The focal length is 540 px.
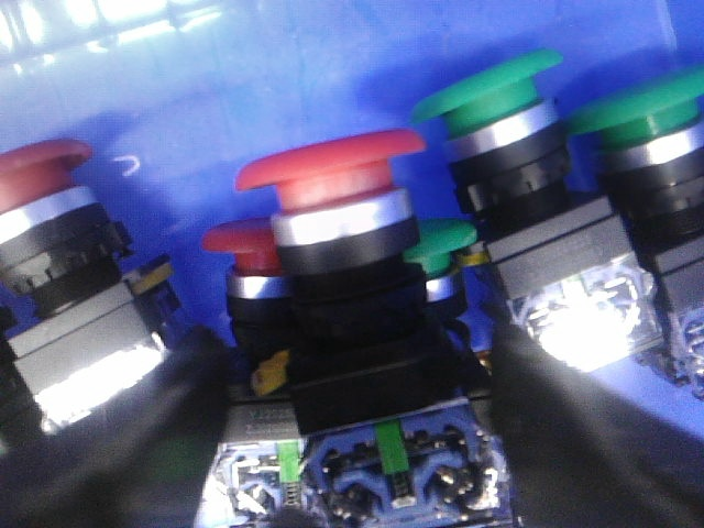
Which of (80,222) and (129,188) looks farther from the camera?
(129,188)

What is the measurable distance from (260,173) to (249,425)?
0.067 m

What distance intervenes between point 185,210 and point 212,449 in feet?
0.232

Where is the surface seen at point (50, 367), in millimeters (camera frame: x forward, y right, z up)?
(129, -72, -30)

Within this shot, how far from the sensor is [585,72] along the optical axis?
15.8 centimetres

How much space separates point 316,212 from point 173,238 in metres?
0.073

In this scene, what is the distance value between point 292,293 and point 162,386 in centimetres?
3.2

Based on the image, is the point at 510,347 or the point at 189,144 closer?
the point at 510,347

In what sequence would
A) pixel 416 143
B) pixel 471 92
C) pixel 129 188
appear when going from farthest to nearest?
pixel 129 188, pixel 471 92, pixel 416 143

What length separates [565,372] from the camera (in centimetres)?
8.7

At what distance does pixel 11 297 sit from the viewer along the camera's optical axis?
0.140 m

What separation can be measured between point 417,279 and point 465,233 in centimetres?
2.9

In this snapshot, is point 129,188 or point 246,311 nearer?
point 246,311

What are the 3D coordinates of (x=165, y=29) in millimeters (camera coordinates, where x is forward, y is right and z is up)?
(152, -52, 59)

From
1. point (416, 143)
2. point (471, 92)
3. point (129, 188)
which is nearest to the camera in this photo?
point (416, 143)

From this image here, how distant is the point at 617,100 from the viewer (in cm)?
13.2

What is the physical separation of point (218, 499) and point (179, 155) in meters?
0.091

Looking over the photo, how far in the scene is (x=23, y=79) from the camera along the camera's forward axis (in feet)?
0.492

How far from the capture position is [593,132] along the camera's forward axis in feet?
0.470

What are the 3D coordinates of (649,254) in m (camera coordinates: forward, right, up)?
(0.135, 0.073, -0.004)

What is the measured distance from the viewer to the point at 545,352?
94 millimetres

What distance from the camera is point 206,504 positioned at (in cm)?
15.6

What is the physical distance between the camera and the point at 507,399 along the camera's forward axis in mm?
101
